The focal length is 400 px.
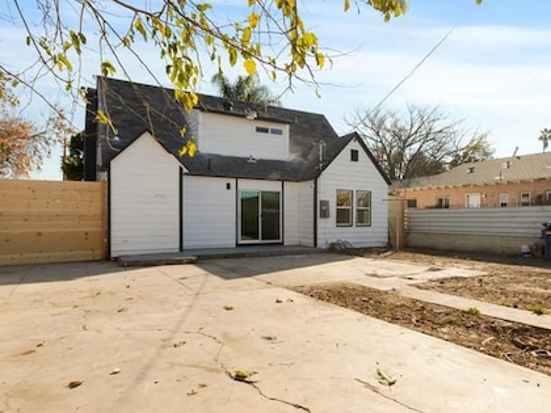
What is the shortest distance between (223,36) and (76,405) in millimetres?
2867

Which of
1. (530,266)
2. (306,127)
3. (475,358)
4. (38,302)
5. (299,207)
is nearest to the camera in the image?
(475,358)

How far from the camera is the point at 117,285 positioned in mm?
8372

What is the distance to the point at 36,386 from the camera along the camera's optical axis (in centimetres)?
349

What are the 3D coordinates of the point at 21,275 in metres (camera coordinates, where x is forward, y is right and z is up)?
(9.75, -5.65, -1.58)

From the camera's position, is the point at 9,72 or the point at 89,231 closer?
the point at 9,72

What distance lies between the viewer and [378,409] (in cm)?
283

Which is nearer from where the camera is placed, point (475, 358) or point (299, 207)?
point (475, 358)

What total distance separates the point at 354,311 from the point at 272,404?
3.16m

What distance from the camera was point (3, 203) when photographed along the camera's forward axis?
37.5 ft

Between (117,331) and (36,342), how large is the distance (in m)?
0.80

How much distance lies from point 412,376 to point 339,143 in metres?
13.4

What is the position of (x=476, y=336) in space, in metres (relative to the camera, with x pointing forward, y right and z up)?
(4.58, 2.42, -1.56)

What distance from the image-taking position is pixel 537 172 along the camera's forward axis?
2048 cm

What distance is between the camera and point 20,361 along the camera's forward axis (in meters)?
4.12

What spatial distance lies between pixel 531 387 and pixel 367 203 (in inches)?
535

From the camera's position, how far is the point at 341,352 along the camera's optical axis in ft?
13.4

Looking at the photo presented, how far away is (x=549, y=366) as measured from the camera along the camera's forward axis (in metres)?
3.60

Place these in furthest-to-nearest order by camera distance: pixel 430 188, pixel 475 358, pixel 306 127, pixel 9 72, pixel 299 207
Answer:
pixel 430 188 → pixel 306 127 → pixel 299 207 → pixel 475 358 → pixel 9 72

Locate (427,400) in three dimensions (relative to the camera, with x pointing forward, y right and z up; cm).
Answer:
(294, 116, -148)

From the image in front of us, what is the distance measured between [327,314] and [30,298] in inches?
199

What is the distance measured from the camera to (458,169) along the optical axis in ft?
86.7
